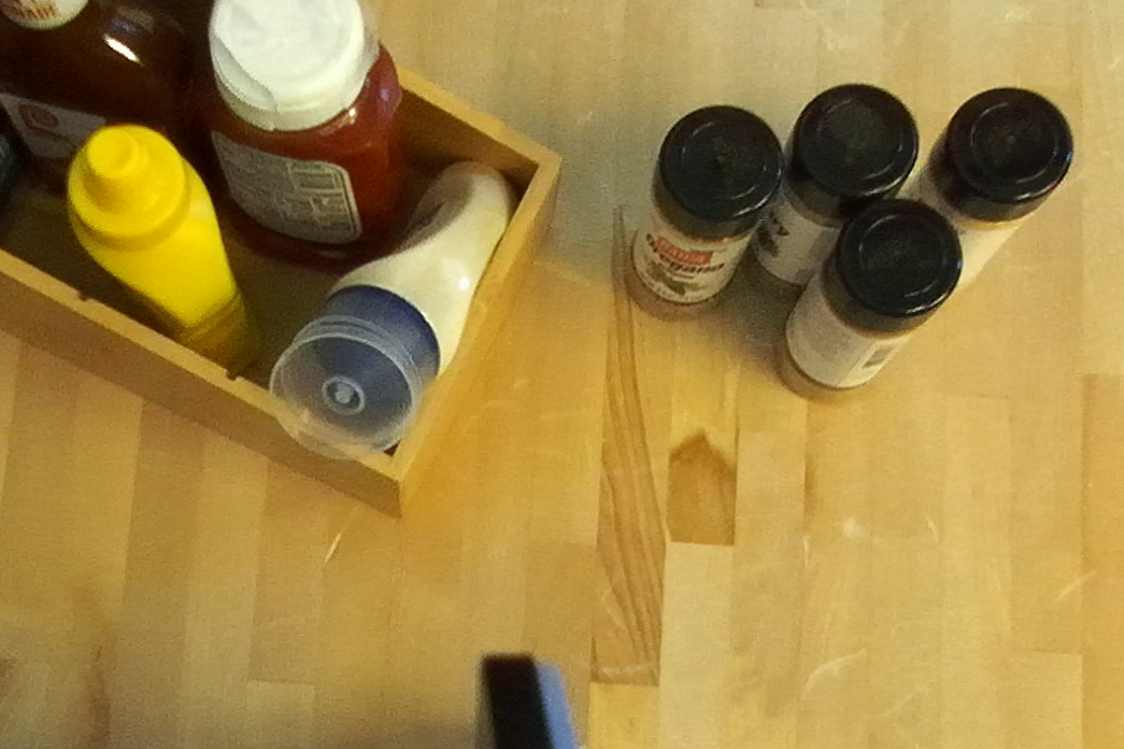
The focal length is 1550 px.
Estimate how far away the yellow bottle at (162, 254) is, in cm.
53.9
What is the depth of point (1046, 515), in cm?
63.5
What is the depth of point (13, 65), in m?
0.55
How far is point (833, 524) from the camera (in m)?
0.64
